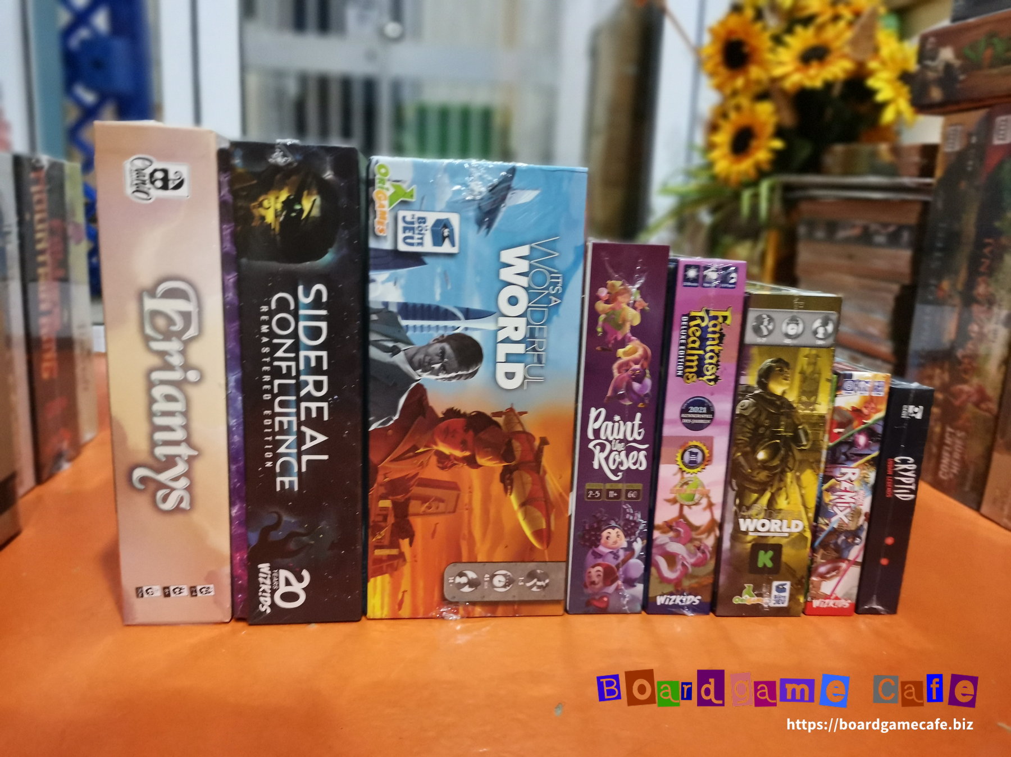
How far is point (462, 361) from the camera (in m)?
0.505
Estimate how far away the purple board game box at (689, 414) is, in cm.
59.2
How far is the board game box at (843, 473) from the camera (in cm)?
56.5
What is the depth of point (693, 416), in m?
0.571
